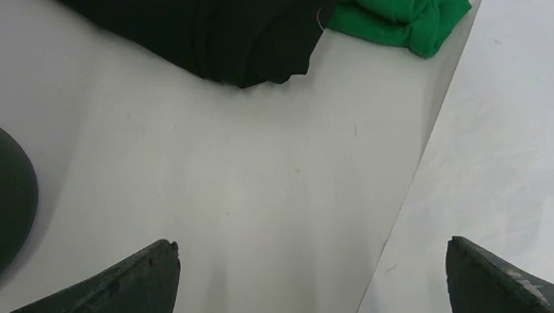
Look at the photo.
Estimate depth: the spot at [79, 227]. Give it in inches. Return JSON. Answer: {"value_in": 8.3}
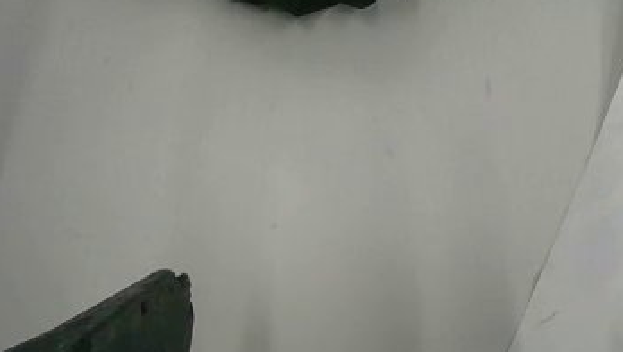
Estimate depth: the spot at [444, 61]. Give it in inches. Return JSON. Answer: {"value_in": 9.2}
